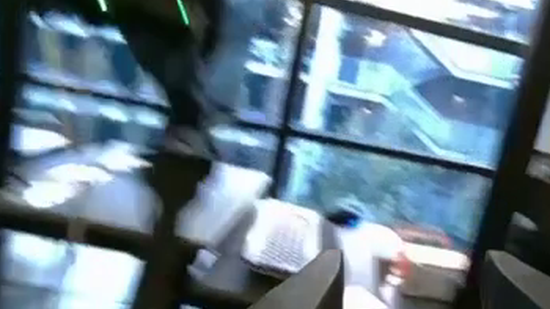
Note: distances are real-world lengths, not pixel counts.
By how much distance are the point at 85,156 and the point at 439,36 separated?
2651 mm

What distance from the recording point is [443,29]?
332.8 cm

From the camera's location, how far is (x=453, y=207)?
3.557m

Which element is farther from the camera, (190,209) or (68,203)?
(68,203)

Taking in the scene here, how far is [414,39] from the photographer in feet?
11.001

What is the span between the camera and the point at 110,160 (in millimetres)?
1353

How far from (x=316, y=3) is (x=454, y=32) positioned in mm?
944

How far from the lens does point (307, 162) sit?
350.9 centimetres

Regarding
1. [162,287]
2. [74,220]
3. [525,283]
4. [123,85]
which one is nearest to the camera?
[525,283]

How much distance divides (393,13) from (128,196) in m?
2.658

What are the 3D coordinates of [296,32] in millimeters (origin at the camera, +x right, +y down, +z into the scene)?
(151, -785, 3354)

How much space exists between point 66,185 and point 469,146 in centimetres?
296.7

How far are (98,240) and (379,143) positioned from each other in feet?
8.977

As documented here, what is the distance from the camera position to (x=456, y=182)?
3.522 metres

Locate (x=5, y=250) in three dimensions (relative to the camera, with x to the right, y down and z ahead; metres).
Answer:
(-1.065, 0.392, 2.253)

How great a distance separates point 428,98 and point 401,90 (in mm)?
199

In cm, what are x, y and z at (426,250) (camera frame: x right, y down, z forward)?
(107.7, 68.1, 347.2)

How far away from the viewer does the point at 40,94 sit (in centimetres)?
338.7

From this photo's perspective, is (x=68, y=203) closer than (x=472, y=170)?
Yes

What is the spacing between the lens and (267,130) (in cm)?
344.5

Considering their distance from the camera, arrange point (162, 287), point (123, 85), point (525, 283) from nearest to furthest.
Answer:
point (525, 283), point (162, 287), point (123, 85)

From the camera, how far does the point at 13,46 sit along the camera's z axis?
97.9 cm

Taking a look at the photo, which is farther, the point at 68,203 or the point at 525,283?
the point at 68,203
